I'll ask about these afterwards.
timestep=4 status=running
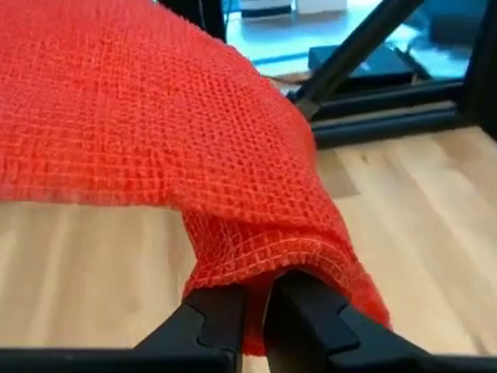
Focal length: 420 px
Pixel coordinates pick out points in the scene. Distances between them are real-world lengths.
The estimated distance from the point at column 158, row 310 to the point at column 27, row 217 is 196 mm.
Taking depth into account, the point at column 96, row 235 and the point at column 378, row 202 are 269 mm apart.
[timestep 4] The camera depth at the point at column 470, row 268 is 339 mm.
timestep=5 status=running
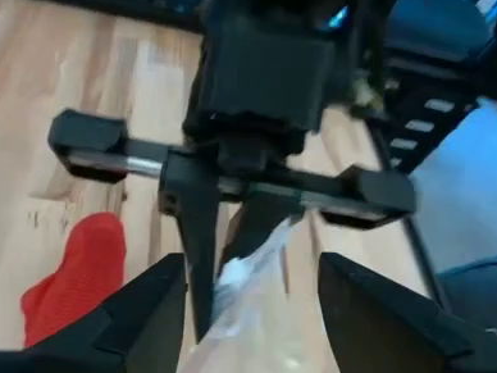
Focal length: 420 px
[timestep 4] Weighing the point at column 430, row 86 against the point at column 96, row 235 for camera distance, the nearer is the point at column 96, row 235.
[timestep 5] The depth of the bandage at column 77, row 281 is 253 mm.
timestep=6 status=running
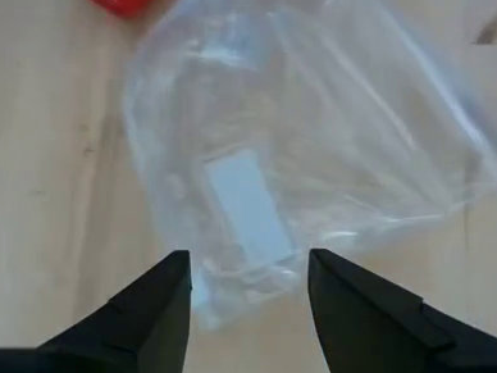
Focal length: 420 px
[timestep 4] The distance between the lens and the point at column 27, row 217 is 412 mm.
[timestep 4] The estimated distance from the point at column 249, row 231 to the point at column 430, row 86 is 473 mm.
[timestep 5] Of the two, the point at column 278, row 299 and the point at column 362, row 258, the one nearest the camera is the point at column 278, row 299.
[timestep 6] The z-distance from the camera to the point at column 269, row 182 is 198 mm.
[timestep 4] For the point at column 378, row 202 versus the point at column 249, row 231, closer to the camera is the point at column 249, row 231.
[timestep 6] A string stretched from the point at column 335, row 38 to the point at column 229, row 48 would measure 52 mm.
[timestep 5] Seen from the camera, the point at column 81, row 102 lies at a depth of 409 mm.
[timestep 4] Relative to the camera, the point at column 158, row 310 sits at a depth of 322 mm.
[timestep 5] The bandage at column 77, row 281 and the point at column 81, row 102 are 224 mm apart.
